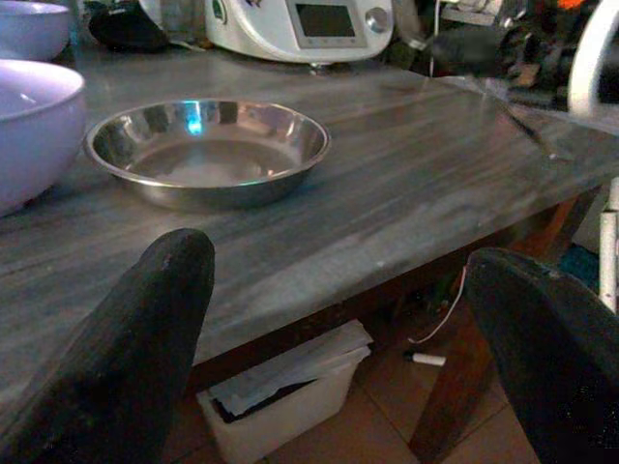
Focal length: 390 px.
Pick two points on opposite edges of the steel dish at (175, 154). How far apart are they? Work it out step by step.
Real size ~ 13.5 cm
Edge pixels: (88, 154), (325, 154)
Apparent size = 325 - 88 = 237 px
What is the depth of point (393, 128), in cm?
36.8
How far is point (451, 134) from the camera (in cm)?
36.2
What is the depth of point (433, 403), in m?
0.722
